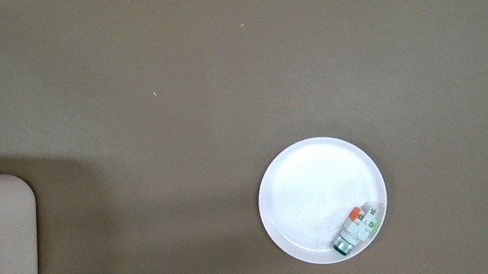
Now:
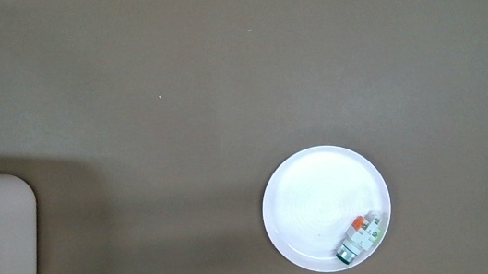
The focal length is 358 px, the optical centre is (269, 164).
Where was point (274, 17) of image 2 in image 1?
[266, 11]
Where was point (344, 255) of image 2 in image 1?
[341, 246]
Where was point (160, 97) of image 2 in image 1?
[154, 94]
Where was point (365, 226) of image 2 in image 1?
[361, 217]
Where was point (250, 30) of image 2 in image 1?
[242, 25]
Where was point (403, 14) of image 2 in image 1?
[394, 4]
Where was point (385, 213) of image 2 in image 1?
[381, 203]
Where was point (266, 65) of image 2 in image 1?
[259, 60]
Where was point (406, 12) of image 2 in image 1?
[397, 2]
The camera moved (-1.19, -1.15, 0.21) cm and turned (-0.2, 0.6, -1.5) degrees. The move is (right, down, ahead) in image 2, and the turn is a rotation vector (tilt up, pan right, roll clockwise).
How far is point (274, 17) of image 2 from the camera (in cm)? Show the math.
Same point in image 1: (266, 11)
Lens distortion: small
With the camera's turn undone = (266, 11) rotated by (0.2, -0.6, 1.5) degrees = (266, 9)
Parallax in x = 266 - 274 = -8 px, too small to triangulate
Depth ≈ 52.3 cm
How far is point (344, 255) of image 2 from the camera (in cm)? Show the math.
Same point in image 1: (341, 246)
Lens distortion: small
With the camera's turn undone = (341, 246) rotated by (0.2, -0.6, 1.5) degrees = (335, 246)
Parallax in x = 335 - 344 = -9 px, too small to triangulate
Depth ≈ 50.4 cm
